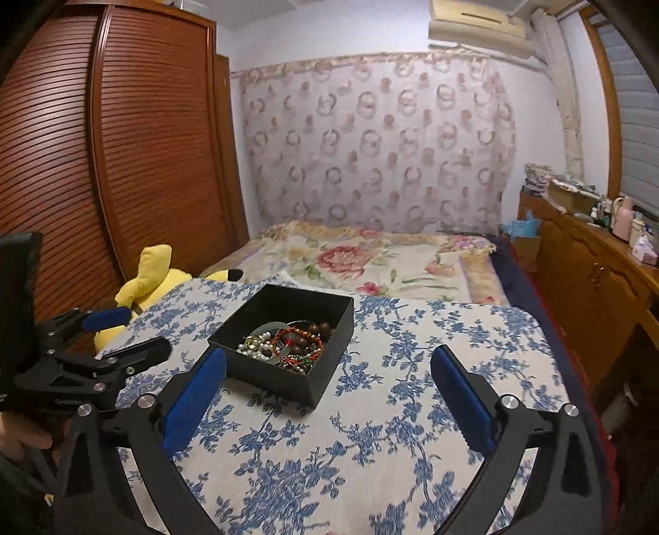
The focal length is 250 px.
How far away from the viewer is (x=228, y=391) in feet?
0.843

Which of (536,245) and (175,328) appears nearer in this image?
(175,328)

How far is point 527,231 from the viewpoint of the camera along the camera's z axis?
1361mm

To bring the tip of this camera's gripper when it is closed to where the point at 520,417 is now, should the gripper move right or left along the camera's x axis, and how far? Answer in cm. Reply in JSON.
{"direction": "right", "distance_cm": 5.7}

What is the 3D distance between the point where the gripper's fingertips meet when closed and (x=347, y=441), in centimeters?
13.7

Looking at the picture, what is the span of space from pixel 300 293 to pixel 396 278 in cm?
74.6

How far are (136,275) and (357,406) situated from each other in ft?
3.131

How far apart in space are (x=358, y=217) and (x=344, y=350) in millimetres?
1952

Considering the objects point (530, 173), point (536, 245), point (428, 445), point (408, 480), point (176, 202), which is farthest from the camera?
point (530, 173)

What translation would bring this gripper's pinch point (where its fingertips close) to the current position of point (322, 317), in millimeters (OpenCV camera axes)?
(-9, 16, 201)

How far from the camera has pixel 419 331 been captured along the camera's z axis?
0.324 meters

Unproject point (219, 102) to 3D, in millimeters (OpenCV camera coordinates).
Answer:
(-609, -982, 1078)

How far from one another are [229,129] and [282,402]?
7.166 ft

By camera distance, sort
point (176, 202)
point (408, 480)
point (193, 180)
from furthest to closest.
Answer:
point (193, 180) > point (176, 202) > point (408, 480)

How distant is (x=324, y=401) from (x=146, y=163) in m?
1.059

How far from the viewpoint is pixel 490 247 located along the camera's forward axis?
44.49 inches

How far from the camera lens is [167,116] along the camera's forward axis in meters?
0.777

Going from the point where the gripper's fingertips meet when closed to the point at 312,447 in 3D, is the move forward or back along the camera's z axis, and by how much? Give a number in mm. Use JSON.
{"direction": "forward", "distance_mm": 68}

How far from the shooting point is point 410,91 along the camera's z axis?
1.513 metres

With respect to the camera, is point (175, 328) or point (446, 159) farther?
point (446, 159)

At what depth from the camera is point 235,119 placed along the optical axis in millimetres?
1903

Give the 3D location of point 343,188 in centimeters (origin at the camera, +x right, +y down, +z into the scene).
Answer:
(12.9, -75.3, 204.8)

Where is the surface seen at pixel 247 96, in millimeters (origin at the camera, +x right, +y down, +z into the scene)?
(-736, -1660, 1797)

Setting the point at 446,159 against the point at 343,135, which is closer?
the point at 446,159

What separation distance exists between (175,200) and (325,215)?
143.7 centimetres

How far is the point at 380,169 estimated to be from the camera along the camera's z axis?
1896 mm

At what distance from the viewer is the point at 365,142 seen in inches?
71.56
